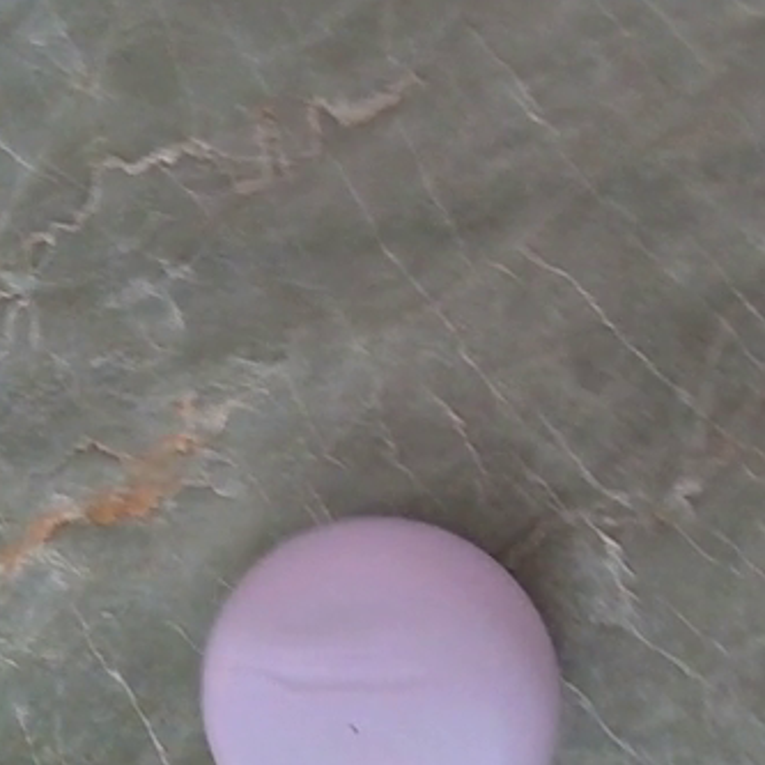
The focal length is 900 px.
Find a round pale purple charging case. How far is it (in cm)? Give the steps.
Position in the image: (384, 681)
Edge pixels: (203, 699), (557, 699)
Size in pixels = 557 - 203 = 354 px
Physical size ~ 4.7 cm
Depth = focal length * physical size / size in pixels = 900 * 4.7 / 354 = 11.9 cm
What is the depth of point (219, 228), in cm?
13.0
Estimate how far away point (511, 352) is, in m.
0.125
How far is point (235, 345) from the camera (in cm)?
13.2
